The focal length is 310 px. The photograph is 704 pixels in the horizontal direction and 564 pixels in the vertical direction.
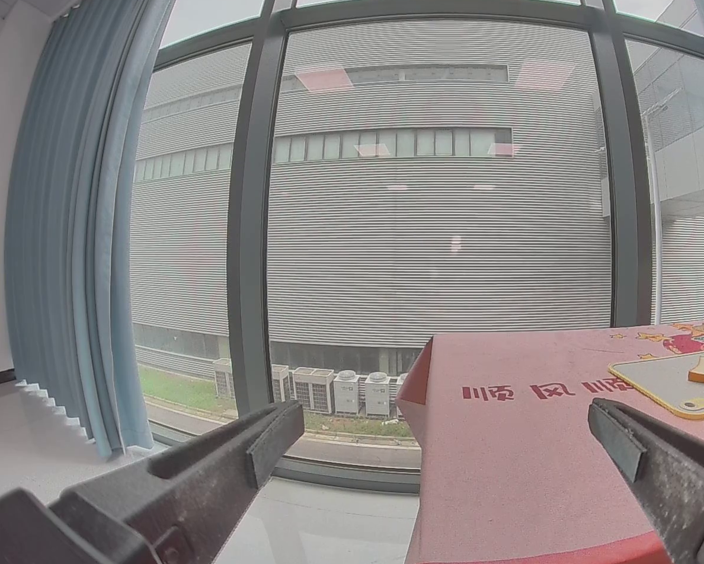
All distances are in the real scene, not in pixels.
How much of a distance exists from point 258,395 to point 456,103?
4.606 ft

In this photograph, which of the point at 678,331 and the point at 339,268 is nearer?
the point at 678,331

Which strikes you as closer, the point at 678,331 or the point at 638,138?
the point at 678,331

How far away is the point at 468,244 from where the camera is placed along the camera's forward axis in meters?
1.078

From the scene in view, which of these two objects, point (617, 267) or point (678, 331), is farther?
point (617, 267)

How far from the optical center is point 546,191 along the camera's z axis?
0.974m

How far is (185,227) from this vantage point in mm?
1370

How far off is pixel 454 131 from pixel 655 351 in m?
1.004

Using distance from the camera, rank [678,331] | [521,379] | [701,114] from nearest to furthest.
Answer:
[521,379] < [678,331] < [701,114]

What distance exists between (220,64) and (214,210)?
702 millimetres

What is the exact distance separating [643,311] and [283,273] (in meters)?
1.389

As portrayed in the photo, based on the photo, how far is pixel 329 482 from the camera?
1.204 metres

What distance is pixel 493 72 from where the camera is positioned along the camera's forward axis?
0.987 meters

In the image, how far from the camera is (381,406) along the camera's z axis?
48.04 inches

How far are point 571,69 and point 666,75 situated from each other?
1.686ft

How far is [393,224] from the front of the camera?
115.3cm

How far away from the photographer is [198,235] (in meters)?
1.348

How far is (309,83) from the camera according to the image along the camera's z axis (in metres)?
1.216

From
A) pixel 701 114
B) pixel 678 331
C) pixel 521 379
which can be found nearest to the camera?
pixel 521 379

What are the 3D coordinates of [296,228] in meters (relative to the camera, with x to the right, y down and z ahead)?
(-0.231, -0.215, 1.271)

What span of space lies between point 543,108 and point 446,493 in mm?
1312

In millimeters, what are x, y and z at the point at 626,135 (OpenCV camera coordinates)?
(959, -530, 742)

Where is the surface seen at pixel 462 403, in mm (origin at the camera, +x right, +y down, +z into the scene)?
(126, 149, 344)
